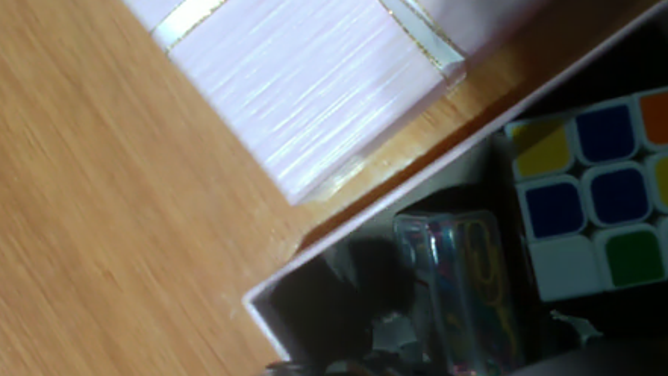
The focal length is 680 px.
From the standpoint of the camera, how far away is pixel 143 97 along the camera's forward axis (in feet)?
0.91

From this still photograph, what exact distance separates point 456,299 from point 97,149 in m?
0.16

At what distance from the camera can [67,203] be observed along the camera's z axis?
285 millimetres

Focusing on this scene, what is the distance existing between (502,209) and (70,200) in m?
0.17

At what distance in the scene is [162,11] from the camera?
239mm

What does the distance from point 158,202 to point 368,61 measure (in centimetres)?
10.7

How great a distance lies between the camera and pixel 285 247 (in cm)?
27.2

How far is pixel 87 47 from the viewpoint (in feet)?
0.92

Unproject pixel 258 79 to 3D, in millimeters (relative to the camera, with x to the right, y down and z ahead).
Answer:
(-26, -37, 235)

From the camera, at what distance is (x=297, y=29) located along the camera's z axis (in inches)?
9.17

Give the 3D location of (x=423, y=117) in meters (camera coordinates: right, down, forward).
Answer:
(0.034, -0.027, 0.262)

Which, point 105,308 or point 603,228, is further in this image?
point 105,308

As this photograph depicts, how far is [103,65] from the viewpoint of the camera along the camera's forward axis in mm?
280

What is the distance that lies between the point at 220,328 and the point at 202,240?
0.04 meters

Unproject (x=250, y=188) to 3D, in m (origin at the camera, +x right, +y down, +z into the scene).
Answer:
(-0.033, 0.000, 0.273)

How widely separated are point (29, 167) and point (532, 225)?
0.666ft

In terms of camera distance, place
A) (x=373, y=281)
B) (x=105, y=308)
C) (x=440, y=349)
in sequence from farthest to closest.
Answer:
1. (x=105, y=308)
2. (x=373, y=281)
3. (x=440, y=349)

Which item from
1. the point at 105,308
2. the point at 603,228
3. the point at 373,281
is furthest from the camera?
the point at 105,308

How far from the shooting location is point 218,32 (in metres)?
0.24

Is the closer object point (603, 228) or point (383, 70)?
point (603, 228)

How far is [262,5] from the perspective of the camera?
0.23 meters

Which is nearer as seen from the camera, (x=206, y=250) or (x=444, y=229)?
(x=444, y=229)

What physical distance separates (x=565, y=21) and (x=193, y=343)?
191 mm
